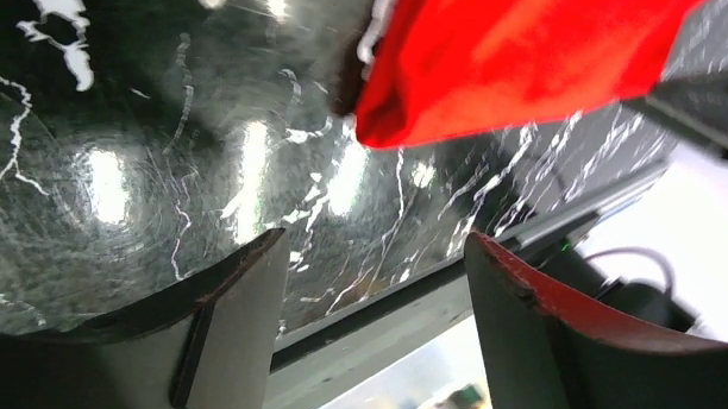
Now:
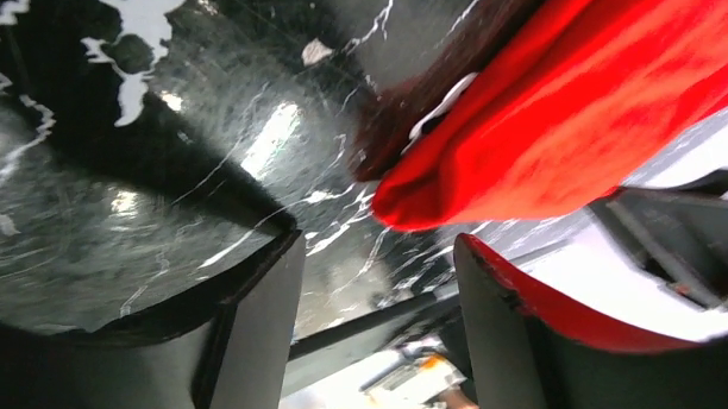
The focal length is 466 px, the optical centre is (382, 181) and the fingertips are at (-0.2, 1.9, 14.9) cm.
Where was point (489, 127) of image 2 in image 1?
[418, 28]
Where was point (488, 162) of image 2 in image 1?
[438, 63]
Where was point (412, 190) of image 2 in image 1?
[384, 112]
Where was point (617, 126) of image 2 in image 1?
[593, 2]
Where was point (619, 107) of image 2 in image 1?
out of view
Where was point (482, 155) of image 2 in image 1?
[428, 58]
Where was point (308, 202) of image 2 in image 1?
[294, 142]
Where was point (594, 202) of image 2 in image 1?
[631, 101]
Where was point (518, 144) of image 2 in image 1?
[461, 38]
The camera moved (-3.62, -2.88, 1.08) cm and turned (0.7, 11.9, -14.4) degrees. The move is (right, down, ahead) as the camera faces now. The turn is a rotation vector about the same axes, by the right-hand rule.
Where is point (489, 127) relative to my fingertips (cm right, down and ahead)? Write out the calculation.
Match in image 1: (418, 28)
Lens distortion: small
Without the rotation = (418, 28) rotated by (-0.7, -11.9, 14.4) degrees = (358, 36)
Shift in x = 358 − 489 = -131 px
Pixels from centre = 358 − 382 = -24 px
Depth = (focal length × move right − pixels from centre × move ahead) / shift = (466 × (-3.62) − (-24) × 1.08) / (-131) = (-1686.92 − (-25.92)) / (-131) = -1661 / (-131) = 12.7 cm
Right of the camera = (x − centre x) × depth / focal length = (489 − 382) × 12.7 / 466 = 2.9 cm
Down from the camera = (y − centre y) × depth / focal length = (127 − 181) × 12.7 / 466 = -1.5 cm
Offset = (right, down, depth) − fingertips = (2.9, -1.5, 12.7) − (-0.2, 1.9, 14.9) = (3.1, -3.4, -2.2) cm
Between the fingers? no
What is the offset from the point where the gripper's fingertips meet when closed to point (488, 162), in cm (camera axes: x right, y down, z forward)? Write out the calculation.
Match in image 1: (438, 63)
Lens distortion: small
Without the rotation = (438, 63) rotated by (-0.7, -11.9, 14.4) degrees = (368, 75)
Shift in x = 368 − 488 = -120 px
Pixels from centre = 368 − 382 = -14 px
Depth = (focal length × move right − pixels from centre × move ahead) / shift = (466 × (-3.62) − (-14) × 1.08) / (-120) = (-1686.92 − (-15.12)) / (-120) = -1671.8 / (-120) = 13.9 cm
Right of the camera = (x − centre x) × depth / focal length = (488 − 382) × 13.9 / 466 = 3.2 cm
Down from the camera = (y − centre y) × depth / focal length = (162 − 181) × 13.9 / 466 = -0.6 cm
Offset = (right, down, depth) − fingertips = (3.2, -0.6, 13.9) − (-0.2, 1.9, 14.9) = (3.4, -2.5, -1.0) cm
Between the fingers? no
